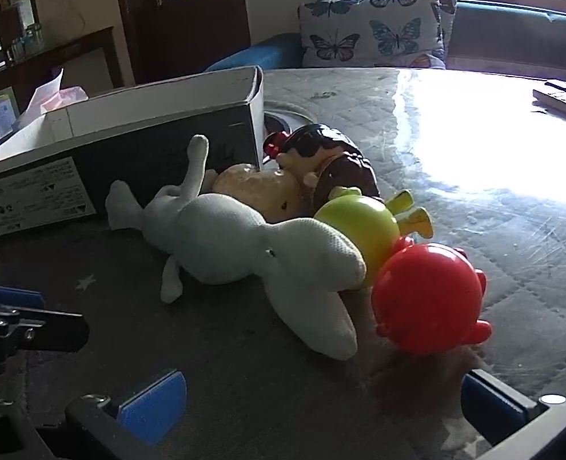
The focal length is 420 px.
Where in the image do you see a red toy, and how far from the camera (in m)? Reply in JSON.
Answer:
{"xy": [429, 297], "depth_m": 0.163}

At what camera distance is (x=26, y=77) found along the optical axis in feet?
6.592

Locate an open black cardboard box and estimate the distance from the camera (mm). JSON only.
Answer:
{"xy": [106, 159], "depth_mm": 312}

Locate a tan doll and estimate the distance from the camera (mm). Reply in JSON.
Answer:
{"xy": [260, 185], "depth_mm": 264}

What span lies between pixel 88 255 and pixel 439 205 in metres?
0.265

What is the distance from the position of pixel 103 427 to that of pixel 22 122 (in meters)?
0.677

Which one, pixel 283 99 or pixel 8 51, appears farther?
pixel 8 51

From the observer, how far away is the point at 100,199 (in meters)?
0.334

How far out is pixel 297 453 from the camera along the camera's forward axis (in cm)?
15.5

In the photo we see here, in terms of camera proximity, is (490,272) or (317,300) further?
(490,272)

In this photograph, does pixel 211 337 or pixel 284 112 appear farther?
pixel 284 112

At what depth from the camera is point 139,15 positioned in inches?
94.39

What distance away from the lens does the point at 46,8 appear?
2410 mm

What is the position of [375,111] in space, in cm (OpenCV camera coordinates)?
(10.5, -13.8, 47.2)

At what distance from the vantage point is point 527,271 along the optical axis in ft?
0.722

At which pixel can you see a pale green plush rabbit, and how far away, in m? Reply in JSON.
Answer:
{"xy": [260, 246], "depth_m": 0.226}

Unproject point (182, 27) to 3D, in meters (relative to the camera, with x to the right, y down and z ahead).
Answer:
(-0.652, -1.288, 2.430)

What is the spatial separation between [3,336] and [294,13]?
2.206m

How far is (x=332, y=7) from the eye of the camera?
63.60 inches

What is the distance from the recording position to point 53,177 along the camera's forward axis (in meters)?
0.315

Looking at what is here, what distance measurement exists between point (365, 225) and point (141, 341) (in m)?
0.135

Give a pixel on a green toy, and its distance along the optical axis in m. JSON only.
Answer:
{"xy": [363, 226], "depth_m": 0.207}
